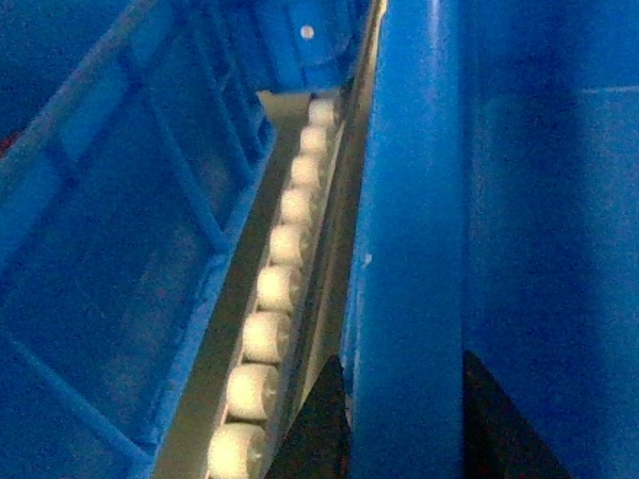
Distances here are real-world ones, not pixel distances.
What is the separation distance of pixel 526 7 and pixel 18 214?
232mm

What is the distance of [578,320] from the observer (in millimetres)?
239

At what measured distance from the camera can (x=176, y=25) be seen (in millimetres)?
339

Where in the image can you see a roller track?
[273,302]

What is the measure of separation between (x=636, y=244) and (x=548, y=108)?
0.288 feet

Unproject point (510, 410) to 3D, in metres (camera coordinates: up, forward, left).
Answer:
(-0.023, 0.079, -0.026)

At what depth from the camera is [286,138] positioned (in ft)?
1.691

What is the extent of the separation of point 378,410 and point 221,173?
333mm

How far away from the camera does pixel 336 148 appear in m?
0.477

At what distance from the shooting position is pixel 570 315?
0.240 meters

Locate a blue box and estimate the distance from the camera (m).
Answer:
(55, 186), 0.246 m

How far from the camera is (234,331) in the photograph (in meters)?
0.398

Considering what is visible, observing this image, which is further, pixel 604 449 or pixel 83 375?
pixel 83 375

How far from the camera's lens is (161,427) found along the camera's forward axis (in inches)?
12.25

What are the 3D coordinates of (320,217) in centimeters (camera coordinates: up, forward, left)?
(1.6, 43.1, -0.1)

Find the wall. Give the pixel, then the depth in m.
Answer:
(410, 246), 0.090 m

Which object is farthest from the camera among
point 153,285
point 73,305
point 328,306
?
point 328,306

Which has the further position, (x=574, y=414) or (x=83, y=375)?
(x=83, y=375)

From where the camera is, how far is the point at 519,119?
0.985 feet

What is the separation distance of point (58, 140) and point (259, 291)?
170 mm
